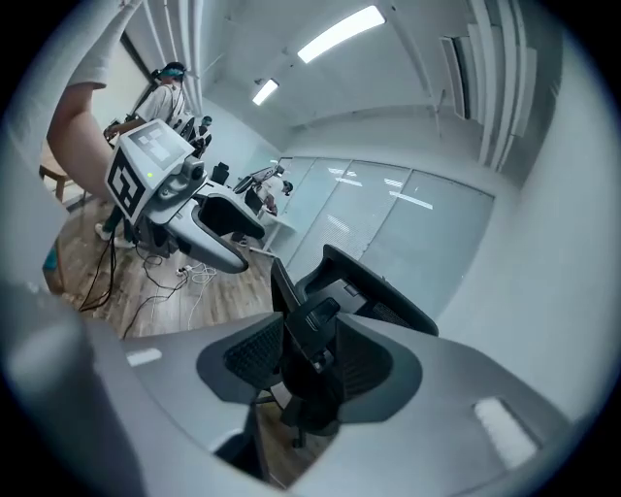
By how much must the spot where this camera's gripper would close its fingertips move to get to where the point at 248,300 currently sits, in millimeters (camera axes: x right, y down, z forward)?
(-669, 564, 1371)

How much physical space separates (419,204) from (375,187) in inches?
26.50

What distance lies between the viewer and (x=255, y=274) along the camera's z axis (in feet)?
6.785

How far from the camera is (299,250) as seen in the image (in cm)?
260.4

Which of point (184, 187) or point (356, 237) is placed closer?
point (184, 187)

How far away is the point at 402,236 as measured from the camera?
5.096ft

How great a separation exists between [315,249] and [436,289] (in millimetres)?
1707

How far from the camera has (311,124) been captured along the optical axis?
343.1cm

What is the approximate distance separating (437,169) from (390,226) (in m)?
0.966

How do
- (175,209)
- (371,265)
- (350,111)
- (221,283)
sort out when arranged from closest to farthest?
(175,209) < (221,283) < (371,265) < (350,111)

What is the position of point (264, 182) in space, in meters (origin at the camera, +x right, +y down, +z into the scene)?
(-0.787, -1.051, 2.326)

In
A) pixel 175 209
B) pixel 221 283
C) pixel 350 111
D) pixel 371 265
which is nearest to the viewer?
pixel 175 209

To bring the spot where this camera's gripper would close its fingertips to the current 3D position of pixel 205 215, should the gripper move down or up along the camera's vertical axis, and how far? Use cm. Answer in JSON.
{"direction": "up", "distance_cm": 9.3}

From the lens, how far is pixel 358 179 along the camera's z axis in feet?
7.059

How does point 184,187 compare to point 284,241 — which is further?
point 284,241

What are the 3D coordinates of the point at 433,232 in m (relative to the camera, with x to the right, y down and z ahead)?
(1.330, -0.124, 1.325)

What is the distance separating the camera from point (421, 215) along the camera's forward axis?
4.736 feet

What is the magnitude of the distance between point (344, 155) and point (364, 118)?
1011mm

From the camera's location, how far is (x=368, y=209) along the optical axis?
193.1 cm

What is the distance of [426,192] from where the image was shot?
4.736ft

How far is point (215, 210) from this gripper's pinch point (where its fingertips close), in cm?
18.4

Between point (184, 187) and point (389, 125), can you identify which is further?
point (389, 125)

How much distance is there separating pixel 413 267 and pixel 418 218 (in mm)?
563

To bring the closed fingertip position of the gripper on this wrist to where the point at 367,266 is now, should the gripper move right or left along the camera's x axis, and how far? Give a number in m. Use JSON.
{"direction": "right", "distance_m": 0.711}

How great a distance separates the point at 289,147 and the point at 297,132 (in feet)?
2.010

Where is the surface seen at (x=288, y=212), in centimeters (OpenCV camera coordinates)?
(-48.3, -69.5, 314.1)

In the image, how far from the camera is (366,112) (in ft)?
7.164
